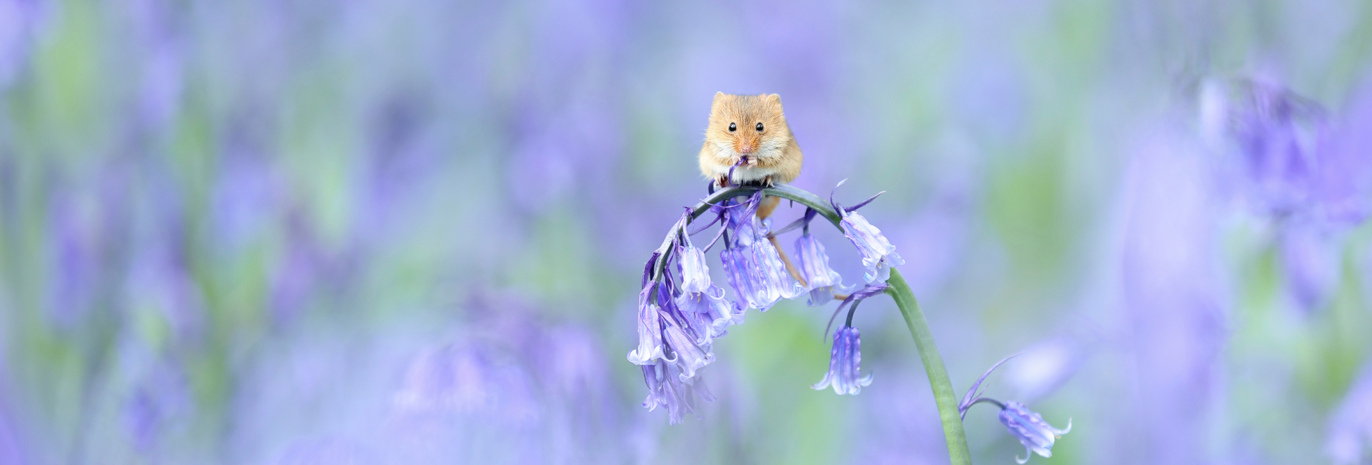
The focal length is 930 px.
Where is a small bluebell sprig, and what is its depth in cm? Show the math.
Location: (754, 284)
Opposite edges: (627, 355), (882, 237)
Size in the image = √((882 - 627)² + (355 - 237)²) = 281 px
True size ≈ 5.9 cm
Distance = focal length × true size / size in the image = 930 × 5.9 / 281 = 19.5 cm
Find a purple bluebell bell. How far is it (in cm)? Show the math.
Location: (754, 261)
Opposite edges: (736, 206), (770, 307)
Size in the image = √((770 - 736)² + (307 - 206)²) = 107 px
True size ≈ 2.2 cm
Distance = focal length × true size / size in the image = 930 × 2.2 / 107 = 19.1 cm
